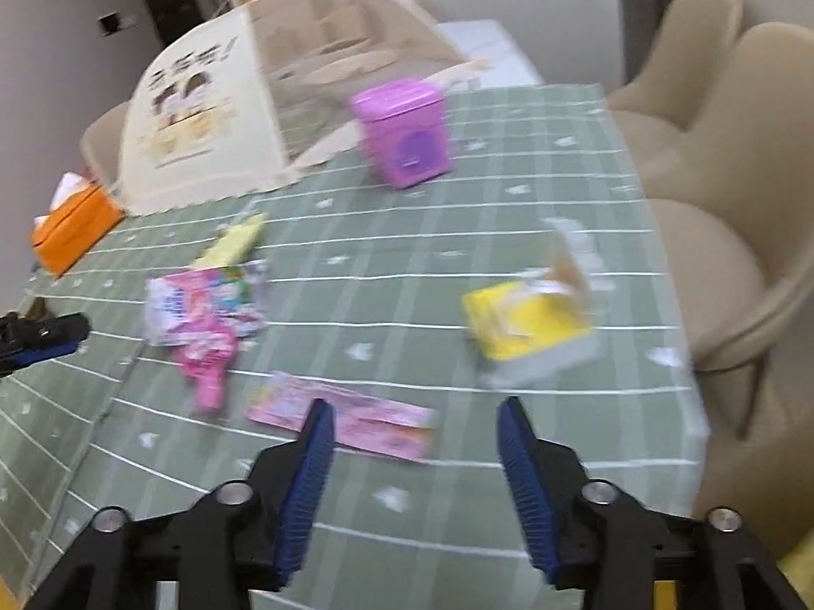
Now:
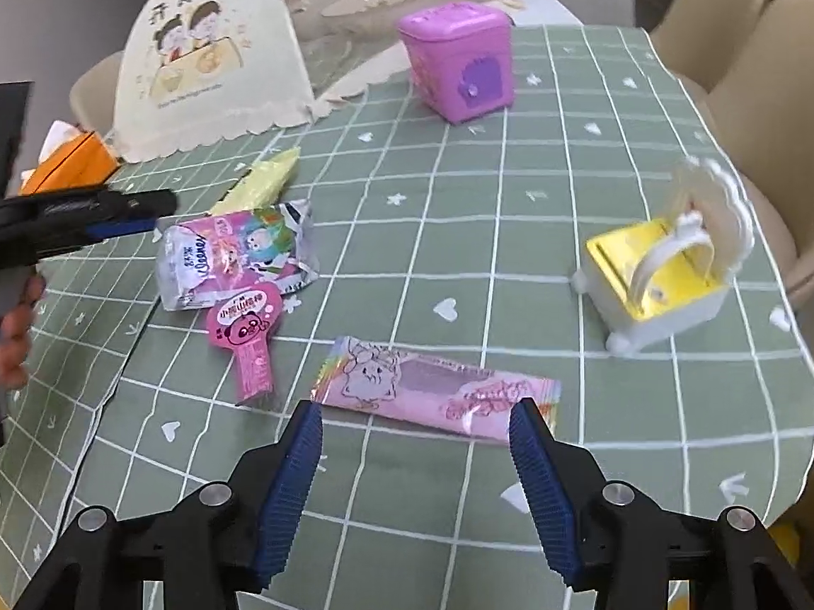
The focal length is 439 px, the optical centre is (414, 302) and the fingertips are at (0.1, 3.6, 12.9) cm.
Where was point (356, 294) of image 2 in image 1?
[293, 338]
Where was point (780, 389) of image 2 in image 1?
[651, 421]
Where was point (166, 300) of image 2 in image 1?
[151, 338]
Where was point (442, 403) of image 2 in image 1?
[342, 423]
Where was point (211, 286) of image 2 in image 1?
[186, 328]
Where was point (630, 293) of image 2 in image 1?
[500, 338]
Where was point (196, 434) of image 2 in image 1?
[167, 443]
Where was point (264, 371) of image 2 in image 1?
[219, 395]
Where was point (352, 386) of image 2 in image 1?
[277, 407]
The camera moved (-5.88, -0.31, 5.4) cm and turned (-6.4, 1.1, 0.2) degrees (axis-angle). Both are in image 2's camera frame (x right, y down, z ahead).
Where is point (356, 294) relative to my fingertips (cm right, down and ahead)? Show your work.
In image 1: (293, 338)
Lens distortion: small
With the camera's turn undone = (293, 338) rotated by (6.4, -1.1, -0.2) degrees = (284, 289)
Parallax in x = 284 - 356 = -72 px
Pixels from centre = 284 - 414 = -130 px
Depth = (focal length * move right - pixels from centre * move ahead) / parallax = (439 * (-5.88) - (-130) * 5.4) / (-72) = (-2581.32 - (-702)) / (-72) = -1879.32 / (-72) = 26.1 cm
Right of the camera = (x - centre x) * depth / focal length = (356 - 414) * 26.1 / 439 = -3.4 cm
Down from the camera = (y - centre y) * depth / focal length = (294 - 302) * 26.1 / 439 = -0.5 cm
From the fingertips = (right, down, depth) - fingertips = (-3.4, -0.5, 26.1) - (0.1, 3.6, 12.9) = (-3.5, -4.1, 13.2) cm
Between the fingers? no
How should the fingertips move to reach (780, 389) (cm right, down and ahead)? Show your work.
In image 1: (651, 421)
Lens distortion: too large to triangulate
Estimated depth: about 16.0 cm
Right of the camera: about 18.4 cm
Down from the camera: about 4.4 cm
From the fingertips = (right, down, depth) - fingertips = (18.4, 4.4, 16.0) - (0.1, 3.6, 12.9) = (18.3, 0.8, 3.1) cm
Between the fingers? no
